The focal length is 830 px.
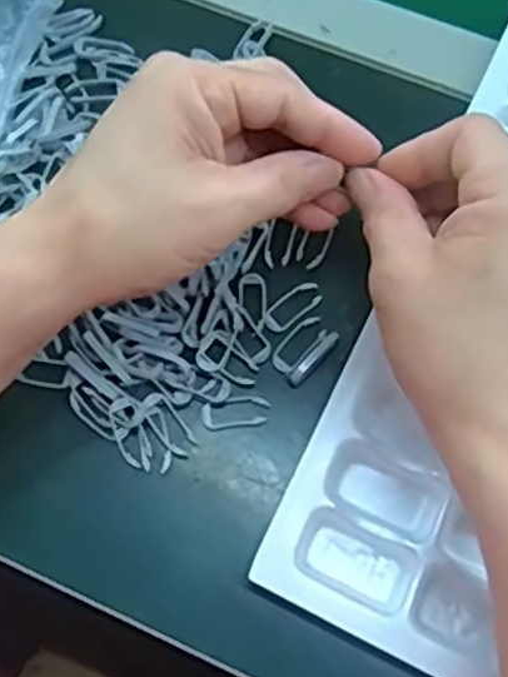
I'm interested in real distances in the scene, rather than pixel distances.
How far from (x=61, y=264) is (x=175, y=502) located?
0.417ft

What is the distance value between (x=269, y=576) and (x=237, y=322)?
11.3 cm

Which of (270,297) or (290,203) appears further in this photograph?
(270,297)

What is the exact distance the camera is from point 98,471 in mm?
373

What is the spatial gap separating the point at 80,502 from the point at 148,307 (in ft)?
0.302

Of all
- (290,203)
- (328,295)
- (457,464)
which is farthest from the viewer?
(328,295)

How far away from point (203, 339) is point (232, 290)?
0.030 metres

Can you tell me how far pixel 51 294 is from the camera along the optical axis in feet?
0.987

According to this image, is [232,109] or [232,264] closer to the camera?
[232,109]

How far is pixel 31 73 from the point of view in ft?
1.400

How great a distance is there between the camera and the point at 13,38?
1.388ft

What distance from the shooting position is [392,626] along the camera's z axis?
0.332 meters

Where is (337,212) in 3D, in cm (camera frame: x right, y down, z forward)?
(3.5, -5.4, 34.4)

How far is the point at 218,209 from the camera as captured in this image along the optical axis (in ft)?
0.981

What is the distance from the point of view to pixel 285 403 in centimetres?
37.8

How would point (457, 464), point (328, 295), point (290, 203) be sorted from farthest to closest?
point (328, 295)
point (290, 203)
point (457, 464)

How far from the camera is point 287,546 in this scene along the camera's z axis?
34.1cm

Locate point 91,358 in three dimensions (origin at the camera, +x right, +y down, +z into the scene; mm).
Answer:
(-74, 9, 381)

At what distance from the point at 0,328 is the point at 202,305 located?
10.4 cm

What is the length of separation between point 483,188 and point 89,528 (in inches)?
8.55

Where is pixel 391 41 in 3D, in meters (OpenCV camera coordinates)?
(0.074, -0.160, 0.435)

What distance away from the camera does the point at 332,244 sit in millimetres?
398

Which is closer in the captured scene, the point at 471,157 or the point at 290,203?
the point at 471,157
